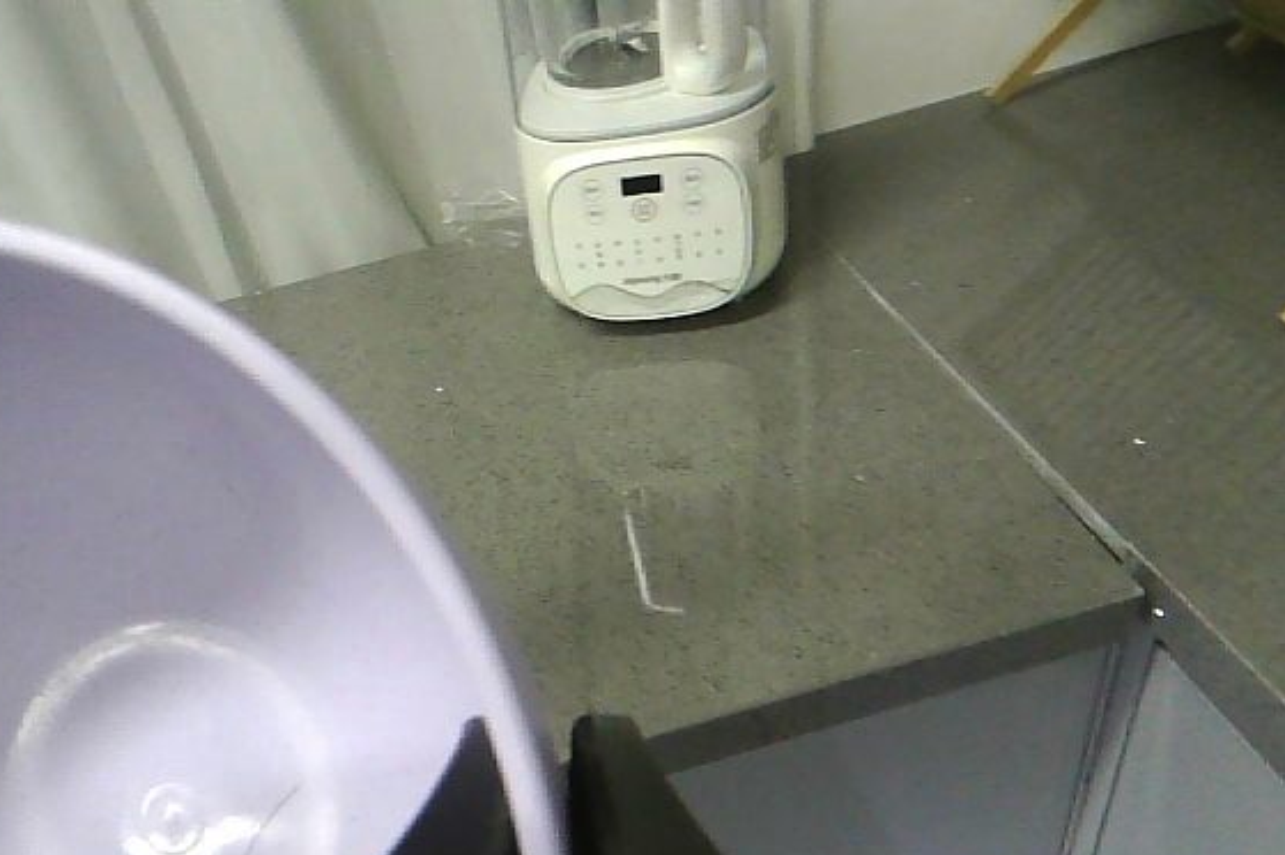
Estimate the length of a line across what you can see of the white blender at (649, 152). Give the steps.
Real span: about 18.4 cm
Edge pixels: (523, 165), (775, 141)
Span in pixels = sqrt((775 - 523)^2 + (165 - 141)^2) = 253 px
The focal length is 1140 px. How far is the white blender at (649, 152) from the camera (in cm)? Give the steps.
Distance = focal length * real span / span in pixels = 1140 * 18.4 / 253 = 82.9 cm
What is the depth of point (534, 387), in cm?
88.7
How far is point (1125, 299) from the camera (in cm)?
83.9
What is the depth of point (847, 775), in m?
0.69
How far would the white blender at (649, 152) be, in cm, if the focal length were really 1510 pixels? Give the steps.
Distance = focal length * real span / span in pixels = 1510 * 18.4 / 253 = 109.8 cm
